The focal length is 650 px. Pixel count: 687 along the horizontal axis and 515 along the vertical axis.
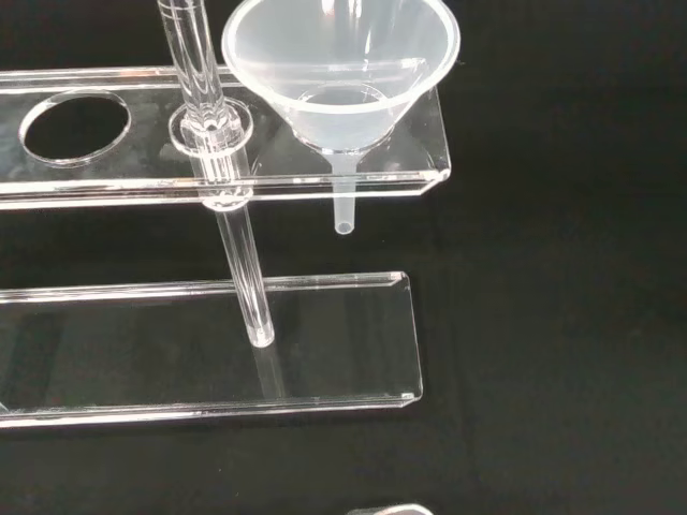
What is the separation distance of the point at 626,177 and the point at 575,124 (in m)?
0.067

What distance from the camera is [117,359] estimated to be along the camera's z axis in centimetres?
41.8

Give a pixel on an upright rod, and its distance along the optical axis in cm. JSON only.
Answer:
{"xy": [220, 161], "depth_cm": 26.6}

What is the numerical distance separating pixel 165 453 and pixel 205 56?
23.5 centimetres

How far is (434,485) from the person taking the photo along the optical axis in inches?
14.52

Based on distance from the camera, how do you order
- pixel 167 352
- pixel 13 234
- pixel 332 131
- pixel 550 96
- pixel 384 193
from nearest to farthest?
pixel 332 131, pixel 384 193, pixel 167 352, pixel 13 234, pixel 550 96

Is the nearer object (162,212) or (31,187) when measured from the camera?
(31,187)

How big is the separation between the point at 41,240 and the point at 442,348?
29.8 centimetres

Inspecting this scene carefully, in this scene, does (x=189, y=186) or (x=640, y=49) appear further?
(x=640, y=49)

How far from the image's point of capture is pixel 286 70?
275mm

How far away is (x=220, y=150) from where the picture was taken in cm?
26.9

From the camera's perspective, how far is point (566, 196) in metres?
0.500

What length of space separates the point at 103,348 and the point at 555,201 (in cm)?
33.8

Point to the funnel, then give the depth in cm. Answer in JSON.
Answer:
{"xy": [341, 70], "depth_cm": 28.6}

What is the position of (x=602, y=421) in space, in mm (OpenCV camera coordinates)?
(151, 96, 391)

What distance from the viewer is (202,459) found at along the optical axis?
37.9 centimetres

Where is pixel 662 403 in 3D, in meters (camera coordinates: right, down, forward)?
(0.190, 0.087, 0.398)

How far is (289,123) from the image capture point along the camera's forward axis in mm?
258

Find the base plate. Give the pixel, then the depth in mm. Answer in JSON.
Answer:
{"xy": [323, 343], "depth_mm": 422}

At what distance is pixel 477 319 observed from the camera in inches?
17.11
